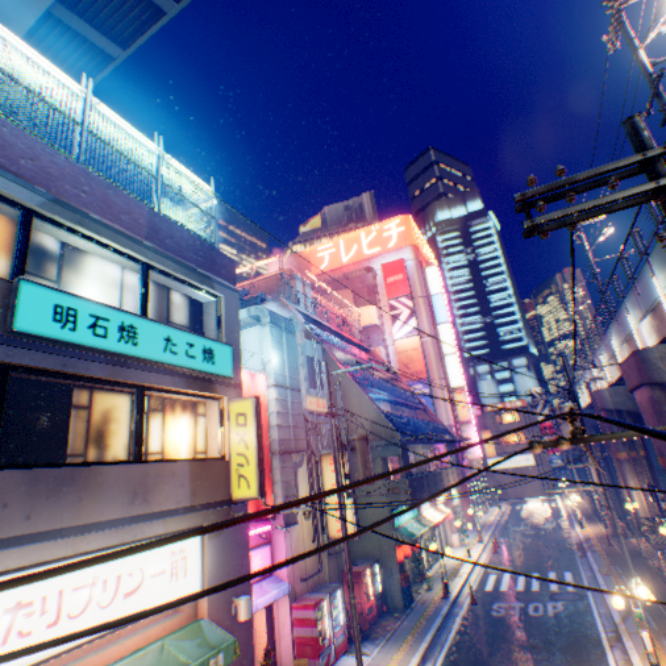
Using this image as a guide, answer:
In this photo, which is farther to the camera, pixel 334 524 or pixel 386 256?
pixel 386 256

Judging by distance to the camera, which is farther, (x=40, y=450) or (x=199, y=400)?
(x=199, y=400)

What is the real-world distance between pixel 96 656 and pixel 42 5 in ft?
65.2

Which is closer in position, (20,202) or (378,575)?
(20,202)

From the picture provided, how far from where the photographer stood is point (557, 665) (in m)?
13.5

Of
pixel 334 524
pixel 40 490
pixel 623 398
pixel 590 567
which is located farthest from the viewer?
pixel 623 398

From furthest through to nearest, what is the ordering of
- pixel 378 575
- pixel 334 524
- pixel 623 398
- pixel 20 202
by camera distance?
pixel 623 398, pixel 378 575, pixel 334 524, pixel 20 202

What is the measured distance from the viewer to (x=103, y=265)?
376 inches

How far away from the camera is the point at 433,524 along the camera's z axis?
80.2ft

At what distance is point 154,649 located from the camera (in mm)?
8040

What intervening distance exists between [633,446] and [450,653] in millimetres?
20274

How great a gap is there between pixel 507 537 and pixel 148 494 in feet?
107

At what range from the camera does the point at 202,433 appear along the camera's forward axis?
11.3m

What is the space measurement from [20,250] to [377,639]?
17648 millimetres

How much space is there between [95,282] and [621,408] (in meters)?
31.5

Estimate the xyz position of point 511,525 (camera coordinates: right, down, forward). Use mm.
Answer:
(15744, 16929, 38210)

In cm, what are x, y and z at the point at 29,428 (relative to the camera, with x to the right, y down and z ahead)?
(-533, 166, 748)

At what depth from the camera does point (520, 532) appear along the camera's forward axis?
34.7 meters

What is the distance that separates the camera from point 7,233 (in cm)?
775

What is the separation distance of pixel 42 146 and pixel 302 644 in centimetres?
1617

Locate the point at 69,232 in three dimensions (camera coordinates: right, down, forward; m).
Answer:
(-5.47, -2.10, 8.60)

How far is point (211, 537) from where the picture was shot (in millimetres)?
9920

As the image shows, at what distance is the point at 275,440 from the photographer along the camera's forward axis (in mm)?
15869
